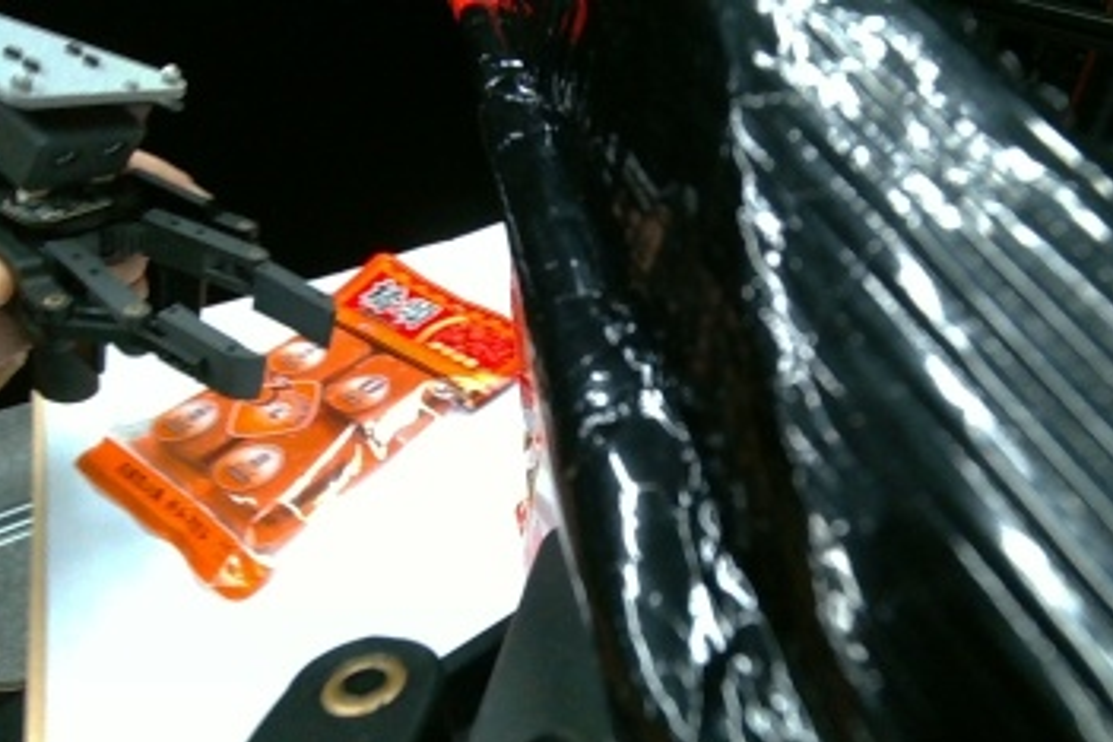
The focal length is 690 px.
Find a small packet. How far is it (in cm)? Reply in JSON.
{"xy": [226, 467], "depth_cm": 40.6}
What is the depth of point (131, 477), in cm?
41.6
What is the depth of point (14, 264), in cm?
24.0
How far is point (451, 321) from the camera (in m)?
0.530
